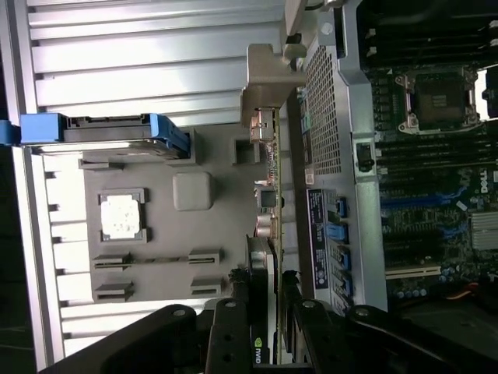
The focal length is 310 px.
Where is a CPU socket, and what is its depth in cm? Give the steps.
Pixel: (440, 97)
Opposite edges: (404, 103), (474, 99)
Apparent size = √((474 − 404)² + (103 − 99)²) = 70 px
Physical size ≈ 8.3 cm
Depth = focal length × physical size ÷ apparent size = 310 × 8.3 ÷ 70 = 36.8 cm
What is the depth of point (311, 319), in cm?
9.7
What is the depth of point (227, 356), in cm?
7.7
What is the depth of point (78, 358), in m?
0.075
